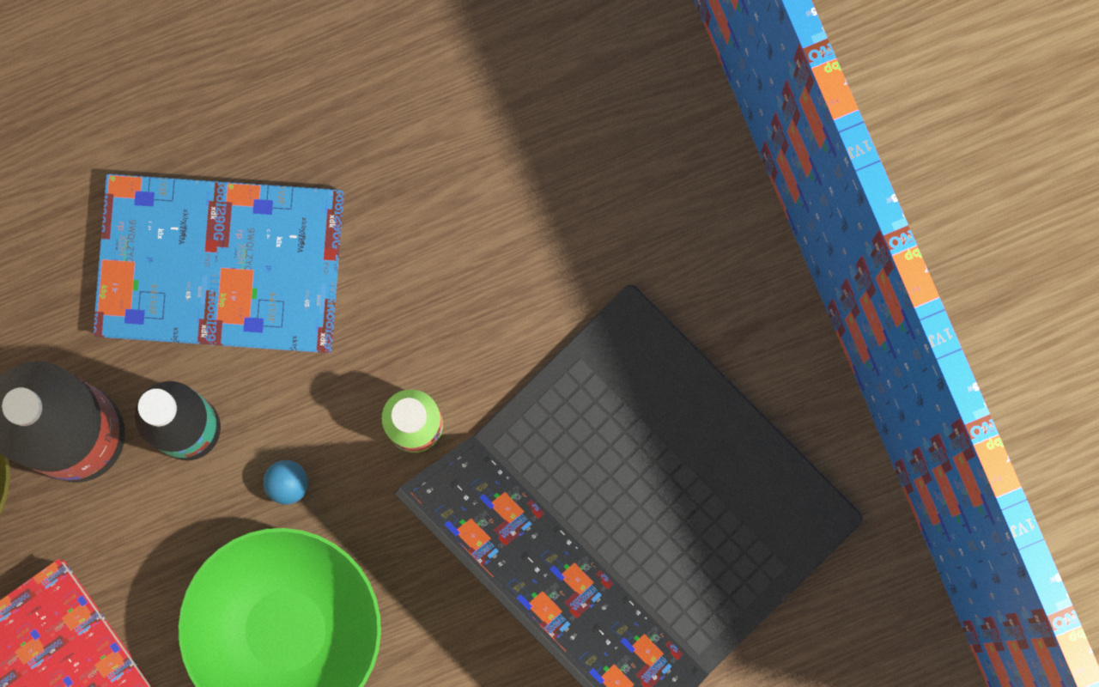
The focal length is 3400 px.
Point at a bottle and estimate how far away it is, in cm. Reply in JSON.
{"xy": [177, 421], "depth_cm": 288.3}
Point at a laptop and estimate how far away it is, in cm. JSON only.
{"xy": [633, 506], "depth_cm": 304.8}
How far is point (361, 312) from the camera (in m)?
3.08
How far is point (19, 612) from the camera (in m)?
3.02
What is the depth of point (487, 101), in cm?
309.9
